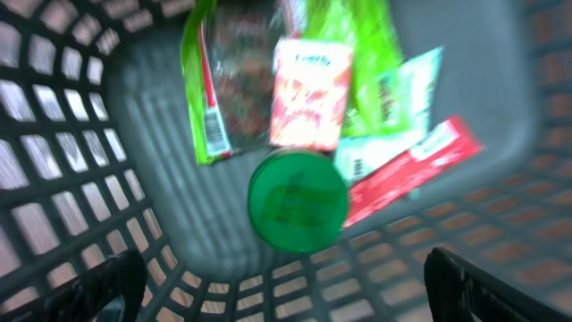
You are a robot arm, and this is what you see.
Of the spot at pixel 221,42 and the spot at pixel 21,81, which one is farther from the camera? The spot at pixel 221,42.
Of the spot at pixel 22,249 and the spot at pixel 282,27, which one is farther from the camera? The spot at pixel 282,27.
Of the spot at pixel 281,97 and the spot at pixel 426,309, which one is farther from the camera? The spot at pixel 281,97.
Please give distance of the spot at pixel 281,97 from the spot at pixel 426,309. 162 mm.
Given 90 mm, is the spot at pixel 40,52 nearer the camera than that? No.
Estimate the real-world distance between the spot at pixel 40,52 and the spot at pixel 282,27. 155 mm.
